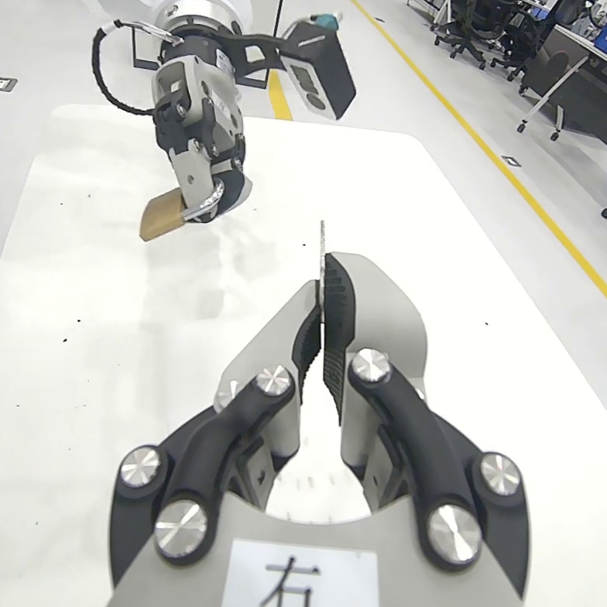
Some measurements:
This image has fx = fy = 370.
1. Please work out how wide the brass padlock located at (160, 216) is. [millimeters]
37 millimeters, roughly.
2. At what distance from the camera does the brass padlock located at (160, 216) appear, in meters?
I'd say 0.263 meters.
